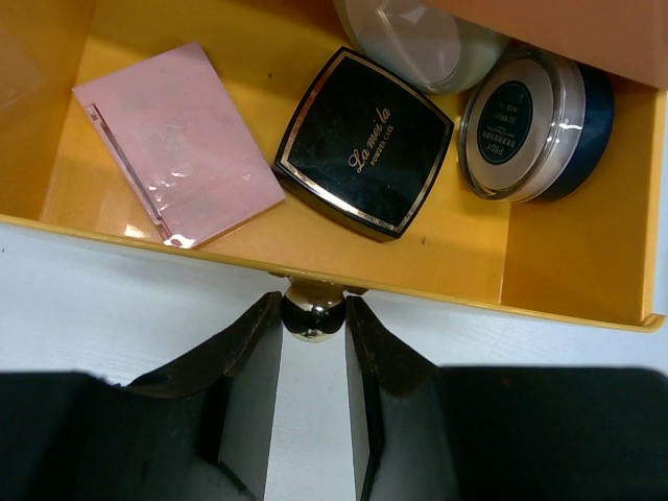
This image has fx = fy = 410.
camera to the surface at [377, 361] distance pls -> ~85 mm
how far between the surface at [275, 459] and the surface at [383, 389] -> ~238 mm
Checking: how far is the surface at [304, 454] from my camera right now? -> ~271 mm
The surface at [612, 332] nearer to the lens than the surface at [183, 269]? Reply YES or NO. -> NO
